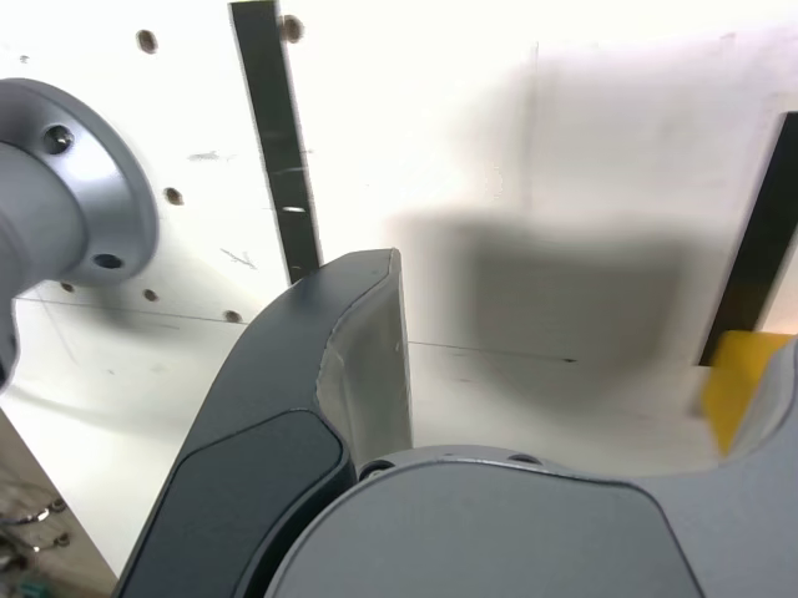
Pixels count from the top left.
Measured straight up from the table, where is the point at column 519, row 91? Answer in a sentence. Its height is 0.0 inches.
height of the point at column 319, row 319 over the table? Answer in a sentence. Its height is 4.7 inches.
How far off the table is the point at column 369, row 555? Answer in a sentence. Its height is 6.4 inches.
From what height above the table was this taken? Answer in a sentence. The camera is at 7.4 inches.
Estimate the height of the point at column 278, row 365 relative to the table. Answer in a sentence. Its height is 5.2 inches.
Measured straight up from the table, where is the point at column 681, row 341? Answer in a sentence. It's 0.0 inches up.
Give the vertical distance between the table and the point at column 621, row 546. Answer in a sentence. It's 6.1 inches up.
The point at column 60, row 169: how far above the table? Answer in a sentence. Its height is 0.8 inches.
